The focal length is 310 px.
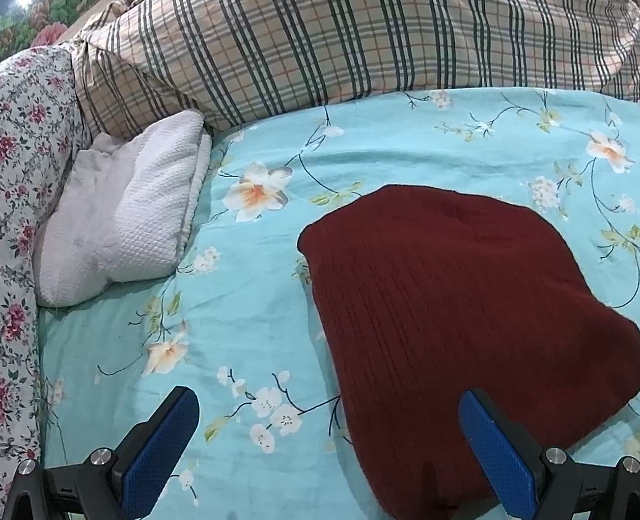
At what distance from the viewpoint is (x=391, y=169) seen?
0.41 metres

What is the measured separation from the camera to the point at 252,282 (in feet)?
1.09

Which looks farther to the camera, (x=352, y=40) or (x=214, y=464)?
(x=352, y=40)

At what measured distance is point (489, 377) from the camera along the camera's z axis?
0.504 feet

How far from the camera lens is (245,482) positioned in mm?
191

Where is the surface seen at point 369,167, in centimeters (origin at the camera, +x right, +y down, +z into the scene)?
(6.7, -12.9, 41.7)

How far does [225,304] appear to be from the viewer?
317 mm

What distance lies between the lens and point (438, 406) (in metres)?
0.15

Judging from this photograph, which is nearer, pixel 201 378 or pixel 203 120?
pixel 201 378

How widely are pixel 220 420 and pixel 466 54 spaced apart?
0.63m

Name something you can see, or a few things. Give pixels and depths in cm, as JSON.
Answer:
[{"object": "plaid quilt", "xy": [334, 32], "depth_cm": 42.3}, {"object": "turquoise flowered bedsheet", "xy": [252, 342], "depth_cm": 28.0}, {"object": "folded white textured cloth", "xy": [130, 221], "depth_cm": 36.0}, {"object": "dark red knitted garment", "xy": [456, 322], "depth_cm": 18.0}]

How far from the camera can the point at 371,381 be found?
0.17 m

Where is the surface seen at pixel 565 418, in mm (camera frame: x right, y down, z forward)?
(155, 93, 132)

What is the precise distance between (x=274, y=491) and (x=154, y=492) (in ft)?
0.52

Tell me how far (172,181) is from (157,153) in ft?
0.23

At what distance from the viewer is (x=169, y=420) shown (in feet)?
0.27

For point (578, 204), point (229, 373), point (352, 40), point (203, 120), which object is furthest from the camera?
point (203, 120)

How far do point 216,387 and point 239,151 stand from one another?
396 millimetres
